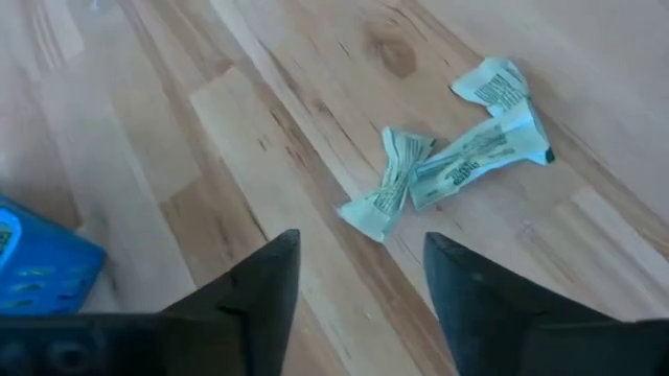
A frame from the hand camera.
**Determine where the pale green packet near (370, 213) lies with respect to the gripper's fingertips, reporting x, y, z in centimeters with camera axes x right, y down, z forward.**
(0.6, -0.8, 5.0)

